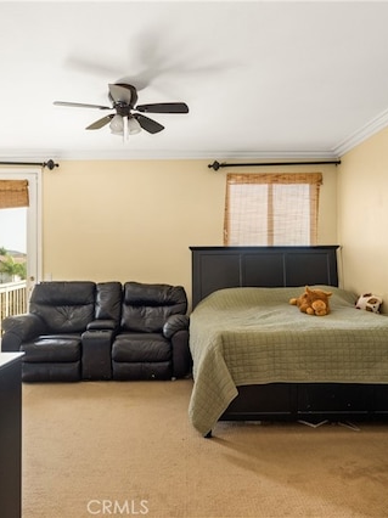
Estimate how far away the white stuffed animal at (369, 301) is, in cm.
397.3
